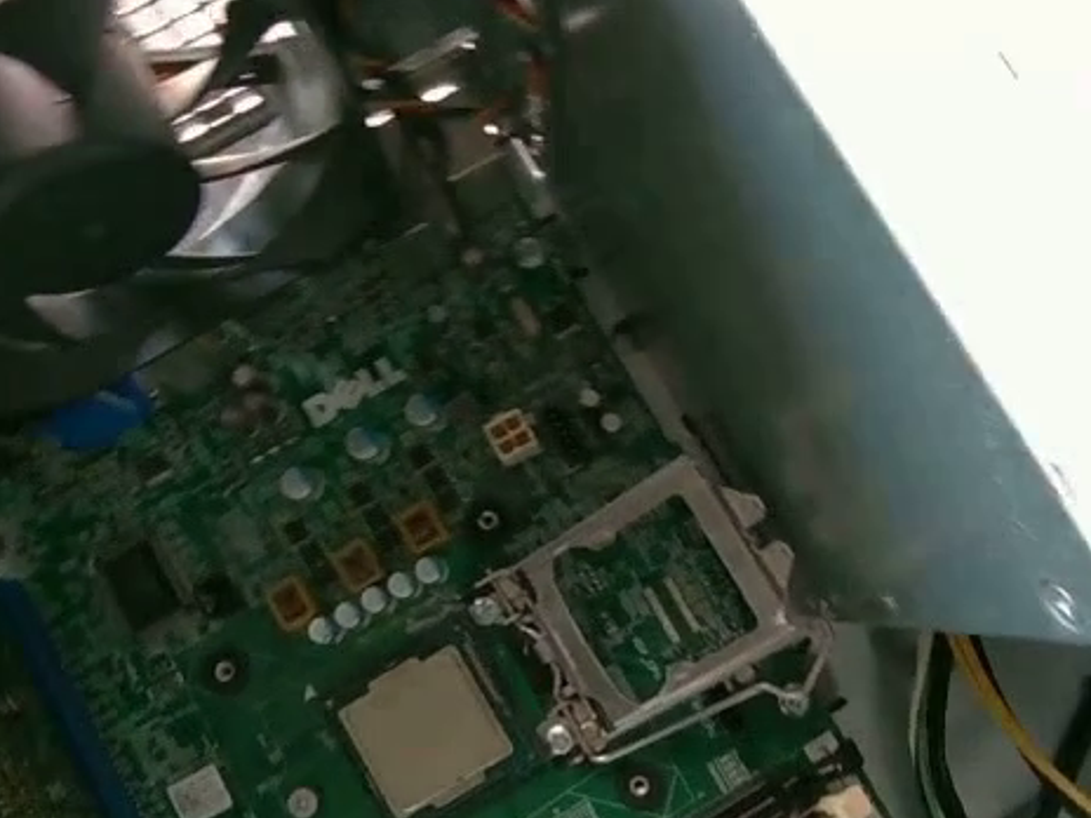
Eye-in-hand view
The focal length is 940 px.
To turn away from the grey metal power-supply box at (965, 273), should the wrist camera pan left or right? Left.
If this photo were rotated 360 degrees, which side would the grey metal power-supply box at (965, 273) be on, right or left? Right.
